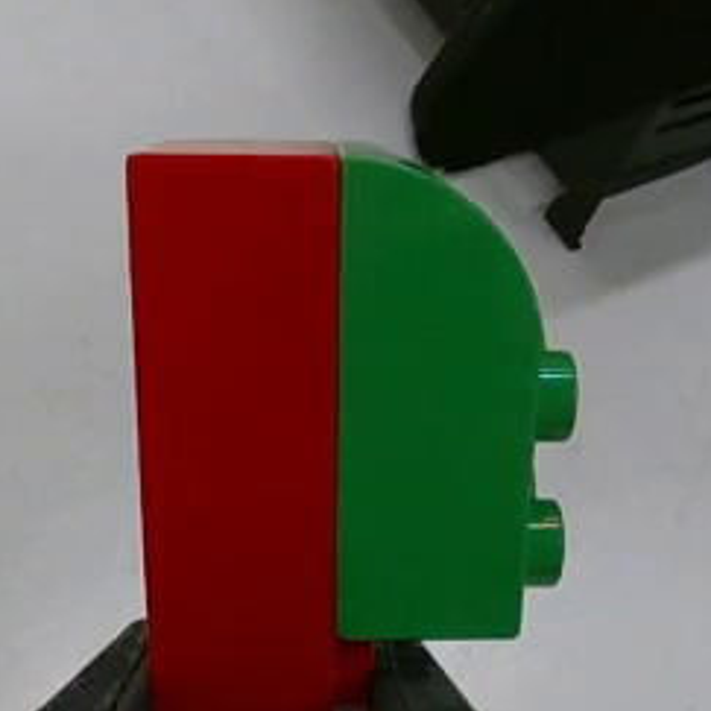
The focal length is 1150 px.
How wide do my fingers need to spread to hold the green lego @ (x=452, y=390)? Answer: 2.4 centimeters
